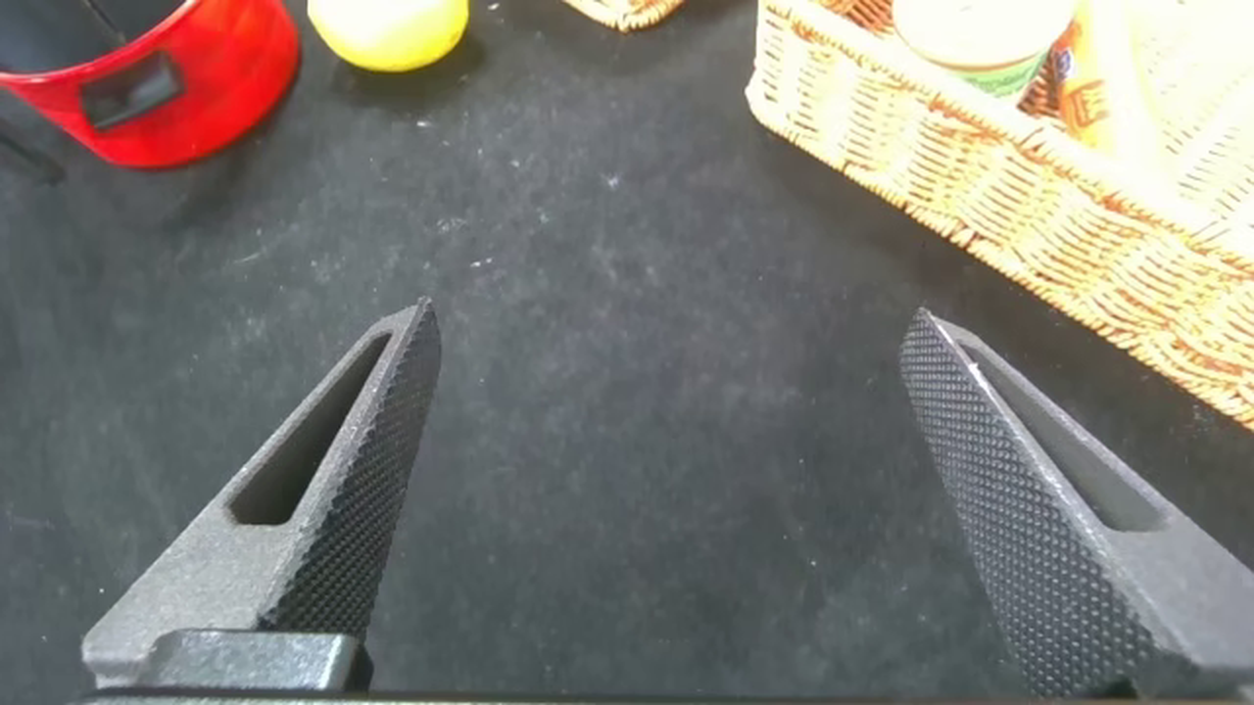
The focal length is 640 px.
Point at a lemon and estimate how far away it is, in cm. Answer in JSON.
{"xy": [388, 36], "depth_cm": 32.3}
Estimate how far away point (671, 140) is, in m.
0.311
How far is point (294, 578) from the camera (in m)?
0.072
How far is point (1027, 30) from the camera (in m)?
0.248
